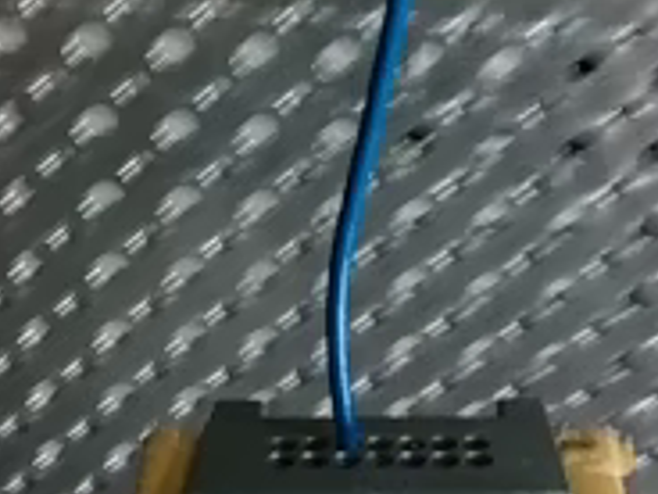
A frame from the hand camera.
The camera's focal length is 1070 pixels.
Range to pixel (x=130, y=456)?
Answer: Pixel (x=130, y=456) sits about 31.1 cm away.
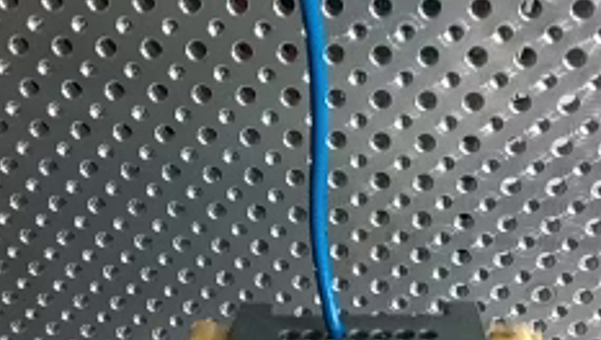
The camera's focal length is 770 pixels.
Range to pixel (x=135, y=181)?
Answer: Pixel (x=135, y=181) sits about 38.4 cm away.
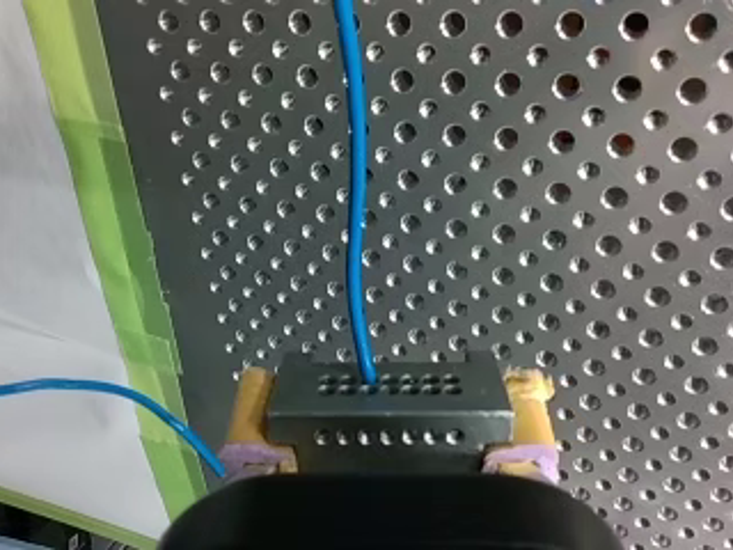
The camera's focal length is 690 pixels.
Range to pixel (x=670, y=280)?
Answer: Pixel (x=670, y=280) sits about 26.2 cm away.
